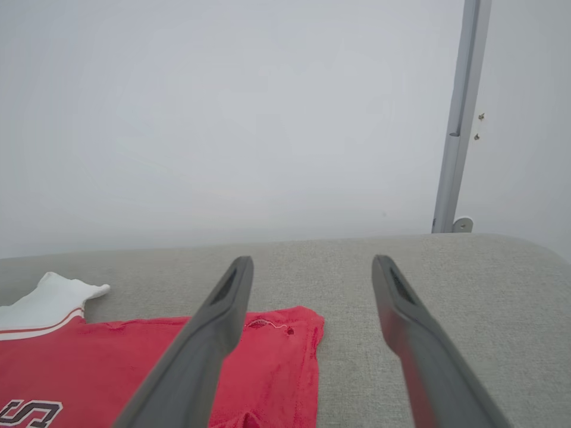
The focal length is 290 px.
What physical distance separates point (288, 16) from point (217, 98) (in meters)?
0.171

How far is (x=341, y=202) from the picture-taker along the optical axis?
58.3 centimetres

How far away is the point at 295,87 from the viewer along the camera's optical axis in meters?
0.483

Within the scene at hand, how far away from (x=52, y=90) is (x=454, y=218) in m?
0.828

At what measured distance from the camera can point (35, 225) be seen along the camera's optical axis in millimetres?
668

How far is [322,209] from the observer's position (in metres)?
0.593

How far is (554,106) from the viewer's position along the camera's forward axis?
50.8cm

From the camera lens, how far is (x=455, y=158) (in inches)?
22.11

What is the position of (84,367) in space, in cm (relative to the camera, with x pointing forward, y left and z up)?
(29.1, 19.7, -15.1)

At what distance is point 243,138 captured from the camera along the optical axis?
21.06 inches

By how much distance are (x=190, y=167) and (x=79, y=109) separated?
0.211 m

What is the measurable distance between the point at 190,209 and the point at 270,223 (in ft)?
0.551

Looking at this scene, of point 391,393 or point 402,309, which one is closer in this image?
point 402,309

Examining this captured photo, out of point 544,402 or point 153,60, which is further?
point 153,60

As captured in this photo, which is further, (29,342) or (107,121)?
(107,121)

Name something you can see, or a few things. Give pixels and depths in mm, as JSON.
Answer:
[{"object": "vertical grey strip", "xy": [454, 118], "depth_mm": 526}, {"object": "pale plain wall", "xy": [163, 118], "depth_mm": 527}]

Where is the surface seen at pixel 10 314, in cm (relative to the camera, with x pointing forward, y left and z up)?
(38.6, 35.8, -13.1)

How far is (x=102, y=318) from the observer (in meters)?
0.361
